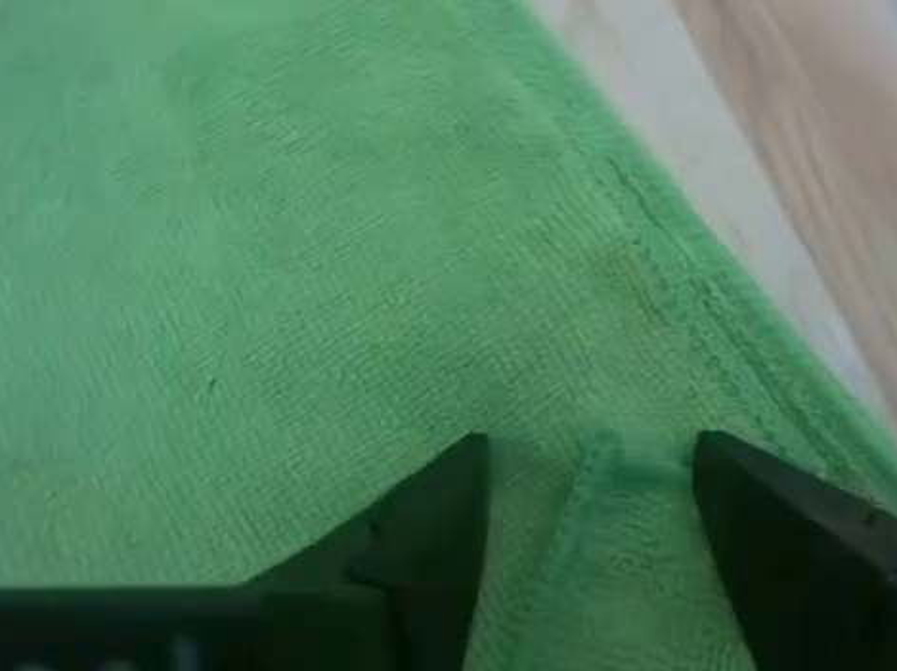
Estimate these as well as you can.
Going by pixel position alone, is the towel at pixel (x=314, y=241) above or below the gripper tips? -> above
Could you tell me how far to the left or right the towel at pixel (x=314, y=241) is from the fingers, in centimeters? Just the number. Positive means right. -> -5.5
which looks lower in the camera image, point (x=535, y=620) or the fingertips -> point (x=535, y=620)
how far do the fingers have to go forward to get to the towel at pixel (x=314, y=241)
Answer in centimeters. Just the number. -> 2.7
